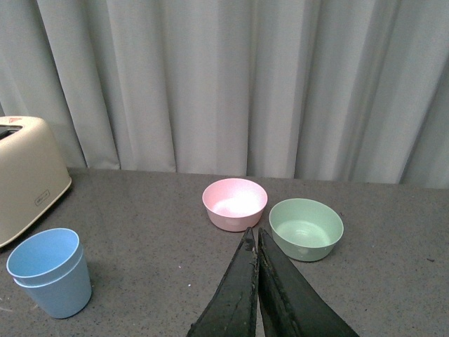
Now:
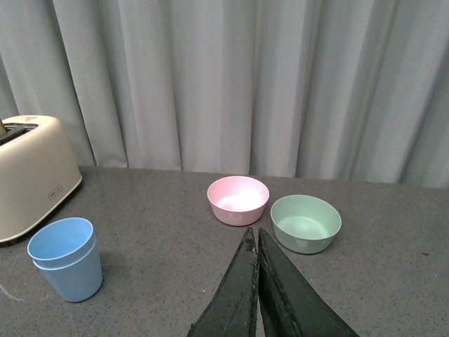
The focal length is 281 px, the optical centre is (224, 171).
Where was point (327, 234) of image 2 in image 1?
[329, 241]
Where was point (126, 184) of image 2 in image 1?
[118, 188]
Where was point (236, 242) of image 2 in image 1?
[234, 248]
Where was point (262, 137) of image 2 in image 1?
[259, 137]
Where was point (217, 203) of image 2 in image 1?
[212, 207]
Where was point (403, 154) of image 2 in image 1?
[406, 154]
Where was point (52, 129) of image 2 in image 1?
[37, 131]
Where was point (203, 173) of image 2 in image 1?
[199, 174]
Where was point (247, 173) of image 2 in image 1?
[244, 174]
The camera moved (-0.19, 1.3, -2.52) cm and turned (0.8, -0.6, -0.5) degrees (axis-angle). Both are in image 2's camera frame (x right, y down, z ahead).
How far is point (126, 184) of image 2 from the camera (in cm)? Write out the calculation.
Match in image 1: (118, 188)
Lens distortion: small
Corrected for the turn = (118, 188) rotated by (-0.8, 0.6, 0.5) degrees = (121, 191)
Shift in y = 191 − 184 = 7 px, too small to triangulate
Depth by eye ≈ 64.6 cm
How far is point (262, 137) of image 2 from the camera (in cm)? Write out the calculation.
Match in image 1: (259, 137)
Lens distortion: small
Corrected for the turn = (259, 137) rotated by (-0.8, 0.6, 0.5) degrees = (262, 141)
Shift in y = 141 − 137 = 4 px, too small to triangulate
Depth by eye ≈ 66.0 cm
